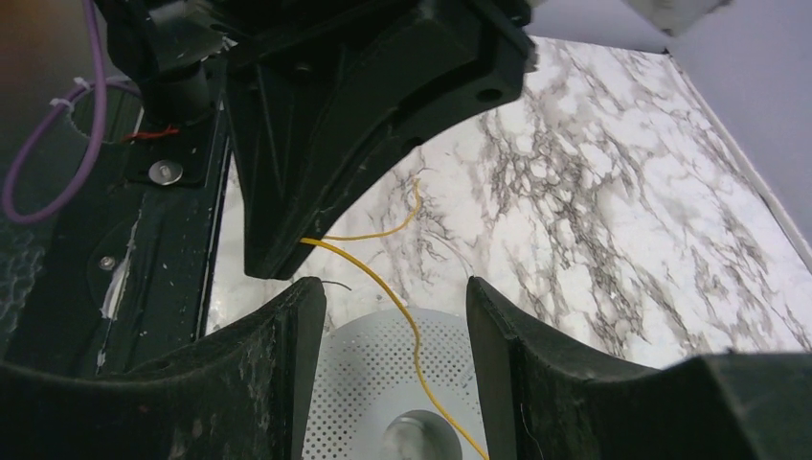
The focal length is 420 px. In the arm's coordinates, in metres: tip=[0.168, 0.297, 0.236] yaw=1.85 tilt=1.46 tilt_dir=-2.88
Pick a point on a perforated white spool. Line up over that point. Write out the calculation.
Perforated white spool: at (368, 390)
Where the gripper would land: (349, 388)
Gap right in the picture ≈ 0.013 m
Gap up in the picture ≈ -0.001 m
Picture right, in the arm's axes = (cos(yaw), sin(yaw)) = (cos(1.85), sin(1.85)) = (-0.276, 0.961)
Picture up, in the arm's axes = (-sin(yaw), cos(yaw)) = (-0.961, -0.276)
Move = gap right * picture right + gap up * picture up = 0.013 * (-0.276, 0.961) + (-0.001) * (-0.961, -0.276) = (-0.003, 0.013) m
New position = tip + move = (0.168, 0.297) + (-0.003, 0.013) = (0.165, 0.310) m
Length of the move = sqrt((-0.003)^2 + 0.013^2) = 0.013 m
Lined up before the move (within 0.02 m)? 0.013 < 0.02, so yes
